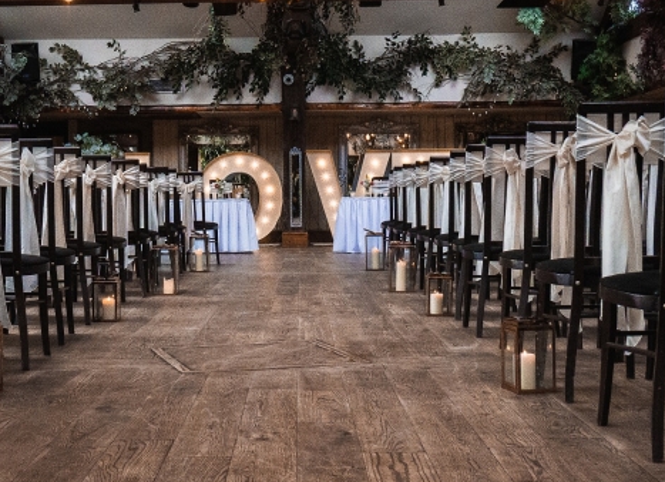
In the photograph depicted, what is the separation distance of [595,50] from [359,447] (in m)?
12.3

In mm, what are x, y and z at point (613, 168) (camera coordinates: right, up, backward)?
(975, 255, -3447)

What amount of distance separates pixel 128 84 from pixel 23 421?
38.9 ft

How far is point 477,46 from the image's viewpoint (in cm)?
1463

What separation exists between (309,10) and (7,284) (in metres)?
7.82

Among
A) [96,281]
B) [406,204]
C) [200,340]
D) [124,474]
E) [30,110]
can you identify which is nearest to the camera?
[124,474]

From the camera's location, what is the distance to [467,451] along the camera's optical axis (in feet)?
8.78

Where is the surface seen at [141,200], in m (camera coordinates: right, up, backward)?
(-1.79, 0.38, -8.88)

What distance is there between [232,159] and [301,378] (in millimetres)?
11092

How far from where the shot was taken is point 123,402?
3267 mm

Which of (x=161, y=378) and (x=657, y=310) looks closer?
(x=657, y=310)

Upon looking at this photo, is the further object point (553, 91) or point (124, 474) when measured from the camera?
point (553, 91)

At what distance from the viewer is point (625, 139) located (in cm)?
336

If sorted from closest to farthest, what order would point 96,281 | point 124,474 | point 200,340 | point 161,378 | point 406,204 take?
point 124,474 < point 161,378 < point 200,340 < point 96,281 < point 406,204

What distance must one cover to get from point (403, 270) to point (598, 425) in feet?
14.6

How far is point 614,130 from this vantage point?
3551mm

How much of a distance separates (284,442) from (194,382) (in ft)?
3.29

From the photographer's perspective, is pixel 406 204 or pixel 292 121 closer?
pixel 406 204

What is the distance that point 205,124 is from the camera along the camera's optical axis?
1527cm

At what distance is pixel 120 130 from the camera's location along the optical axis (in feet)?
49.8

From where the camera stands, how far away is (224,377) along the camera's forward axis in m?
3.77

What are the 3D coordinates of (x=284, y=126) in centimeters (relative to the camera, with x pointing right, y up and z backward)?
(-75, 176, -1469)

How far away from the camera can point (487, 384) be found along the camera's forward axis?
3.67 m
